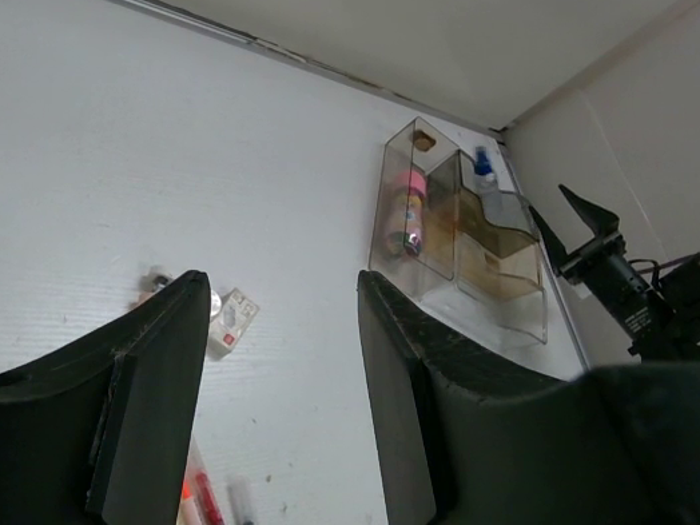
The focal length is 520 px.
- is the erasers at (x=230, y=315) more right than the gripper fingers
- no
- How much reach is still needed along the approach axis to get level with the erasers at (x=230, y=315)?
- 14.6cm
